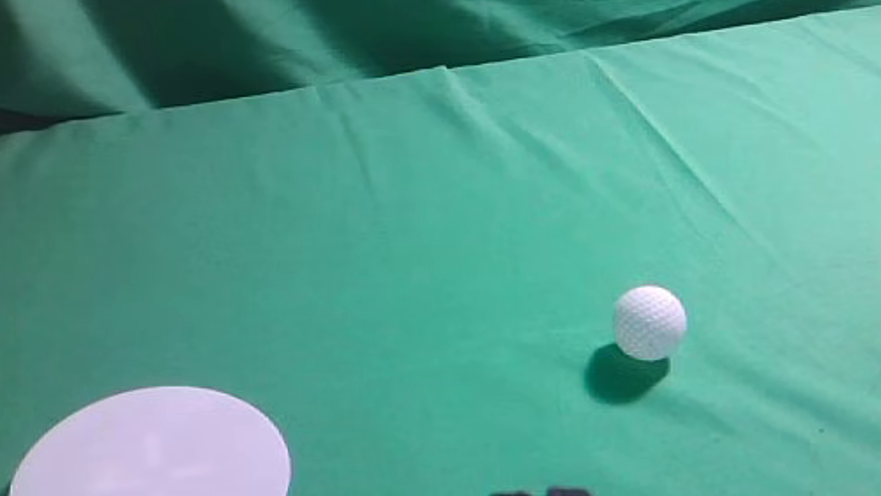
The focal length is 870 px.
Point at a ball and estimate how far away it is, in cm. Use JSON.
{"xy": [652, 322], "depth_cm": 44.2}
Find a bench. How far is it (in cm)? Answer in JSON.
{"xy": [846, 200], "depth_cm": 59.6}
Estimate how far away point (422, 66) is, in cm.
77.9
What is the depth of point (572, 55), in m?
0.776
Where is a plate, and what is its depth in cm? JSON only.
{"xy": [147, 484], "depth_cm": 40.0}
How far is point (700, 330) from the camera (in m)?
0.491
